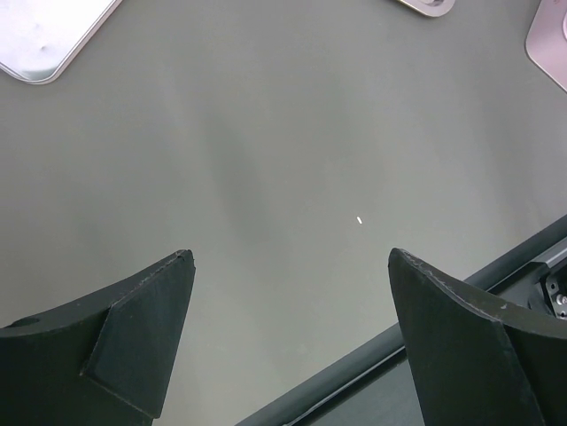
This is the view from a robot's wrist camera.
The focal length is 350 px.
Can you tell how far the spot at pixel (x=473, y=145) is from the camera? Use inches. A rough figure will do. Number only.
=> 16
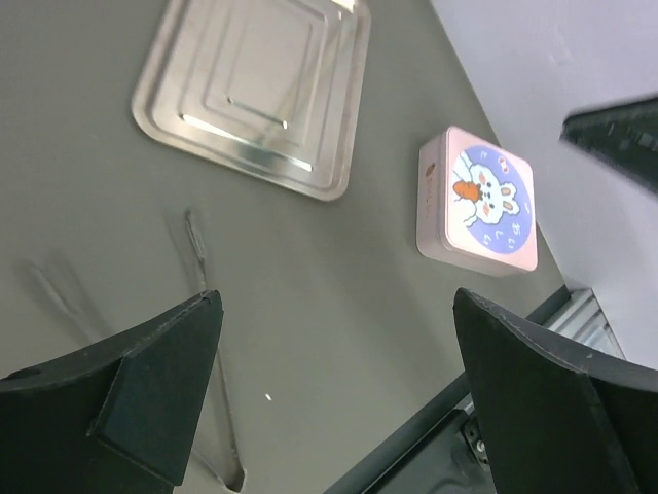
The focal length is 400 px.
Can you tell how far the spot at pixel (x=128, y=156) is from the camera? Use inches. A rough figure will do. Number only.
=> 16
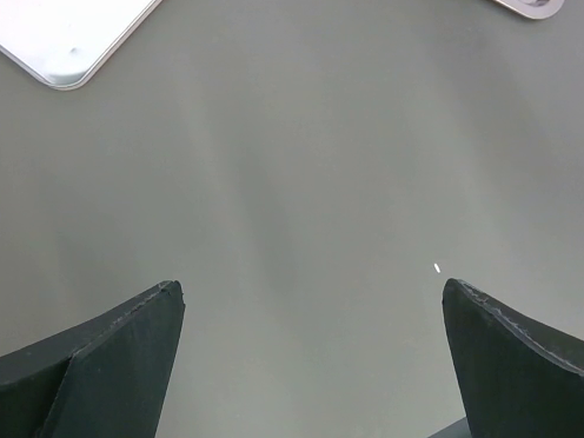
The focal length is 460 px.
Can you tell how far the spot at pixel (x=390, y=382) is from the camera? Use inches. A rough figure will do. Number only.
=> 13
